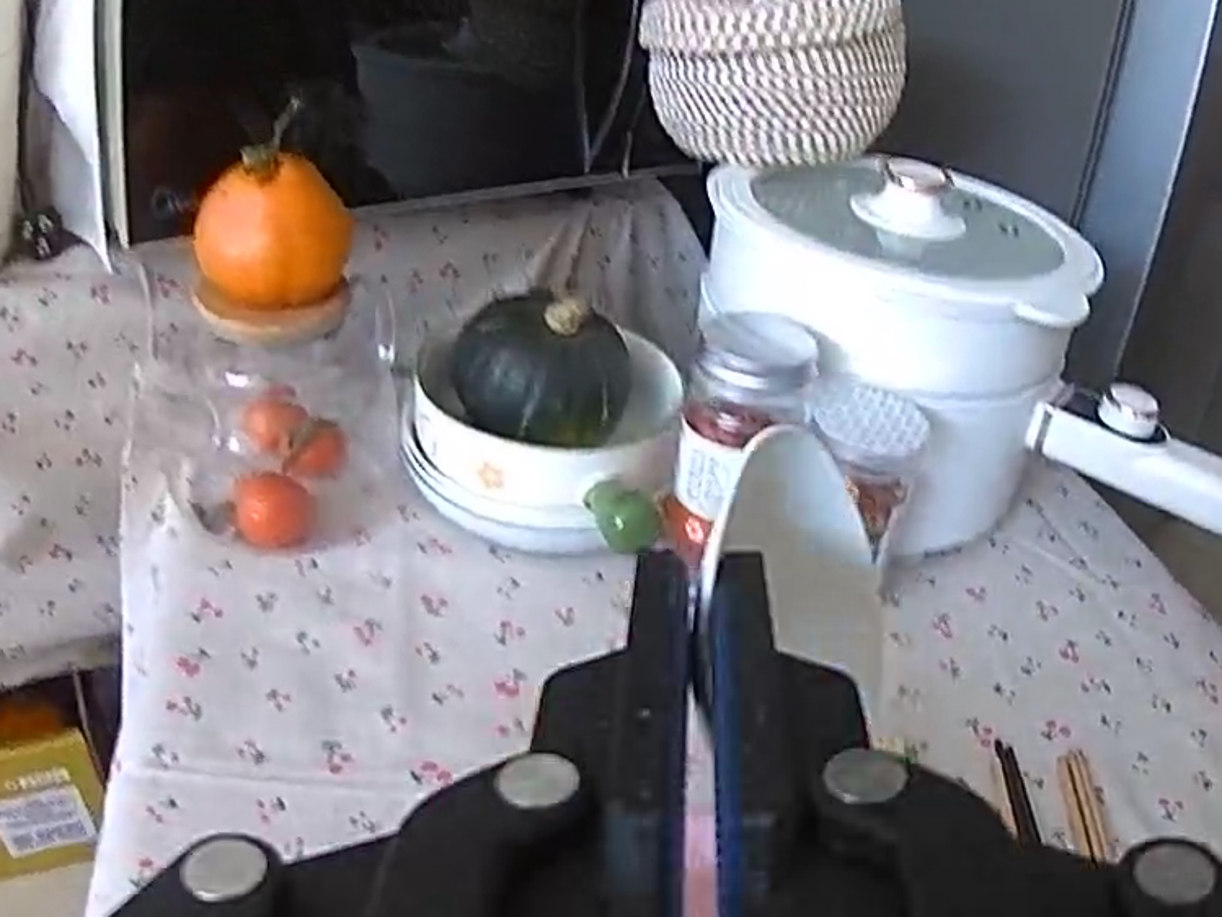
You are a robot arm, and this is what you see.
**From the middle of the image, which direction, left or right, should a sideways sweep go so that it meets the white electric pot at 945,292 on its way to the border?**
Right.

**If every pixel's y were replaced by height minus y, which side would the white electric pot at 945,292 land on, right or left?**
Right.

